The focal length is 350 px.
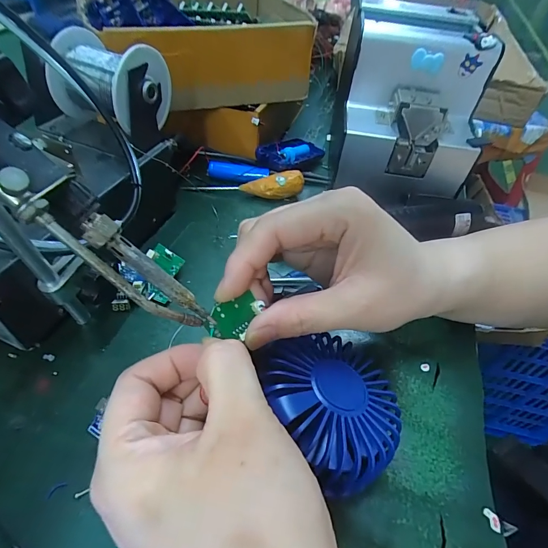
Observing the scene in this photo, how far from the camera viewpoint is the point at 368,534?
0.619 feet

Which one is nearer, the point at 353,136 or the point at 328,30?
the point at 353,136

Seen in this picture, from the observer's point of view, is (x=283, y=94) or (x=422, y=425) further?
(x=283, y=94)

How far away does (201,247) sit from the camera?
1.060 feet

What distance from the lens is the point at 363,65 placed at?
1.066ft

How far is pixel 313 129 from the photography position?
1.566 ft

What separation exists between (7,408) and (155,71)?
0.827 ft

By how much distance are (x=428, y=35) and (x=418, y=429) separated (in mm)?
323

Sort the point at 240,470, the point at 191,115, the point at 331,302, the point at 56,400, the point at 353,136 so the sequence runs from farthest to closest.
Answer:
1. the point at 191,115
2. the point at 353,136
3. the point at 56,400
4. the point at 331,302
5. the point at 240,470

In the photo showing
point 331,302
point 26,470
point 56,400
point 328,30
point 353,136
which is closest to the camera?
point 331,302

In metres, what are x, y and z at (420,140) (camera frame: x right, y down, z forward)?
(0.134, -0.122, 0.323)

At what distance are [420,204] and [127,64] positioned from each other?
264mm

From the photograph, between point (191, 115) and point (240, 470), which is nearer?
point (240, 470)

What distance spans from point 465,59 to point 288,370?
1.038ft

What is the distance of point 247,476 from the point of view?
11.3 cm

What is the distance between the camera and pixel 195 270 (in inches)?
11.96

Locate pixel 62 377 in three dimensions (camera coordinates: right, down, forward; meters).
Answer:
(-0.141, 0.069, 0.236)

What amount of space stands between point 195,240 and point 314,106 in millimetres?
321

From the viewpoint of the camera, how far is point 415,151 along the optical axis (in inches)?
12.85

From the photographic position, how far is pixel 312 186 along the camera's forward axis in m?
0.39

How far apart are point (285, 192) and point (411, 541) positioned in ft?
0.96

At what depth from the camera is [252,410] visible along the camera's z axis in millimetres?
128

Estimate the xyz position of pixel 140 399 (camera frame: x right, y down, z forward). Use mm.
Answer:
(-56, 52, 147)
